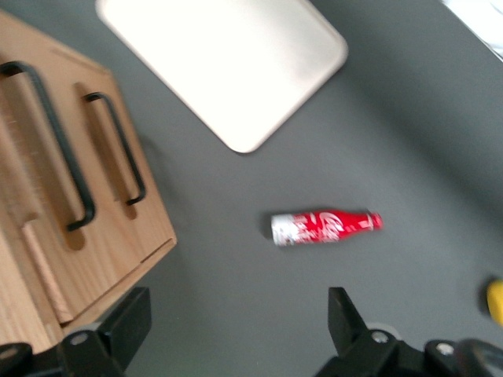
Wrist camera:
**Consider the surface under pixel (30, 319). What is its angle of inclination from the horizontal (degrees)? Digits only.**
2

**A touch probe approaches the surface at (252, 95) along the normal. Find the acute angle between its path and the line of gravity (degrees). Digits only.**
0

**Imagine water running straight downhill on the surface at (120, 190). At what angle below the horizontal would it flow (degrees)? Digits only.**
89

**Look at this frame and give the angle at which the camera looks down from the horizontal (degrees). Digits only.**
82

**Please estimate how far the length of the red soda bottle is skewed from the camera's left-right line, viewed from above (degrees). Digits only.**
6

